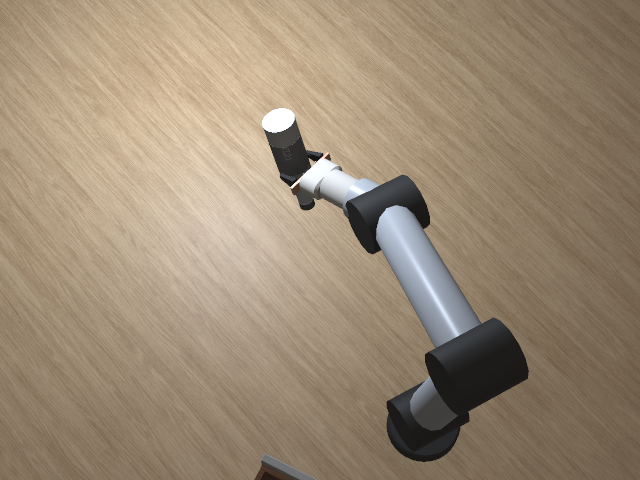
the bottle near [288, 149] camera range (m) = 1.95
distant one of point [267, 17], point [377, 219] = point [267, 17]
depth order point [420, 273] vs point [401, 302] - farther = point [401, 302]
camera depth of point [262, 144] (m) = 2.29
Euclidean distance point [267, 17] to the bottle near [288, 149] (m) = 0.59
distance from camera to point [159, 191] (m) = 2.24
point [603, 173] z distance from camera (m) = 2.27
